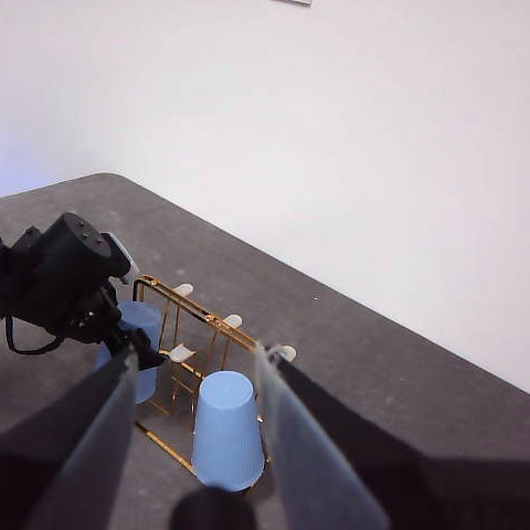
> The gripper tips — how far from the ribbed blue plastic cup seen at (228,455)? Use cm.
Distance is 41.3 centimetres.
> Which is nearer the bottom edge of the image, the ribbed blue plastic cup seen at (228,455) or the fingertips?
The ribbed blue plastic cup seen at (228,455) is nearer the bottom of the image than the fingertips.
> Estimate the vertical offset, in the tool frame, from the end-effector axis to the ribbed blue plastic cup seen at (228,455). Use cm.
It's 29.5 centimetres down.
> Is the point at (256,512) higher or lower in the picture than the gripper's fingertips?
In the picture, the point at (256,512) appears lower than the gripper's fingertips.
